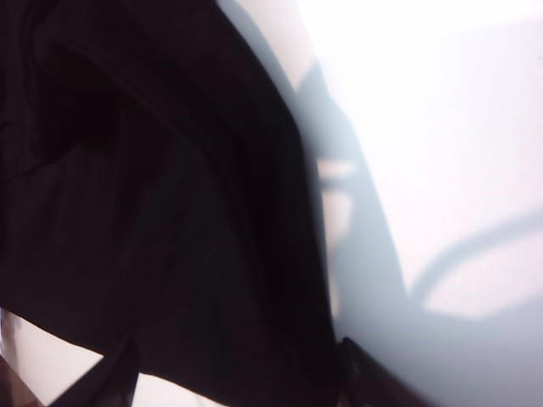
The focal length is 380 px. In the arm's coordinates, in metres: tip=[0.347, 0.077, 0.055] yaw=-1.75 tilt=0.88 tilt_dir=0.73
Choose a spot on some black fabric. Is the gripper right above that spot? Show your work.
Black fabric: at (157, 228)
Going straight down, the gripper lands at: (302, 327)
Offset right in the image ~ -0.069 m
Offset up in the image ~ 0.023 m
Image right, in the arm's axes = (cos(yaw), sin(yaw)) = (cos(-1.75), sin(-1.75)) = (-0.178, -0.984)
Image up, in the arm's axes = (-sin(yaw), cos(yaw)) = (0.984, -0.178)
Move = offset right * image right + offset up * image up = -0.069 * (-0.178, -0.984) + 0.023 * (0.984, -0.178) = (0.035, 0.064) m
New position = tip + move = (0.347, 0.077) + (0.035, 0.064) = (0.382, 0.141) m
Distance to move = sqrt(0.035**2 + 0.064**2) = 0.073 m
Lined up (within 0.02 m)? 0.073 >= 0.02, so no
